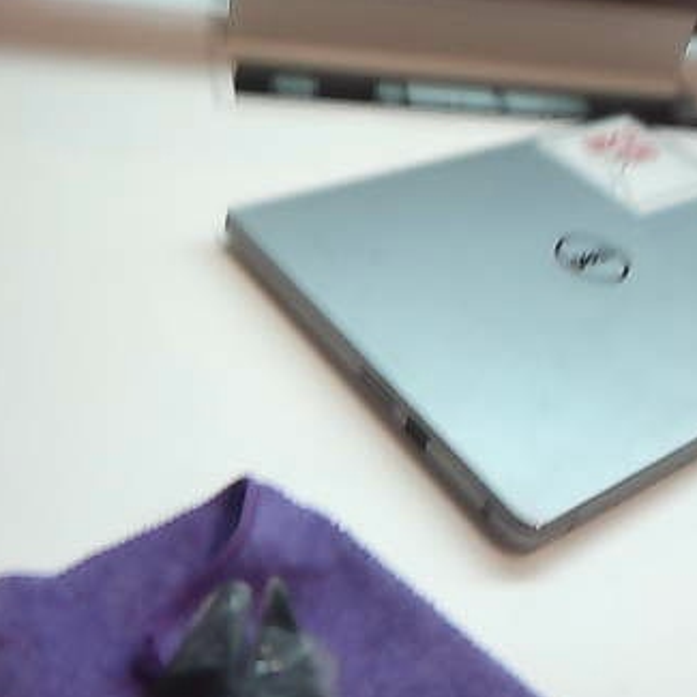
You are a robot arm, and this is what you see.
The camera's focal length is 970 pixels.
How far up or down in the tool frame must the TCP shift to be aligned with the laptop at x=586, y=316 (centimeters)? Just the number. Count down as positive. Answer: 18.7
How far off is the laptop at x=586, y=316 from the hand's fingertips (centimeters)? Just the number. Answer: 40.3
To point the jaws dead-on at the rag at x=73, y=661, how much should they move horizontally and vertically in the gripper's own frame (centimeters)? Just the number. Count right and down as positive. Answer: [-7.4, 17.5]
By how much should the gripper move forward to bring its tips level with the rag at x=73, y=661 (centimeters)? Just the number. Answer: 12.9
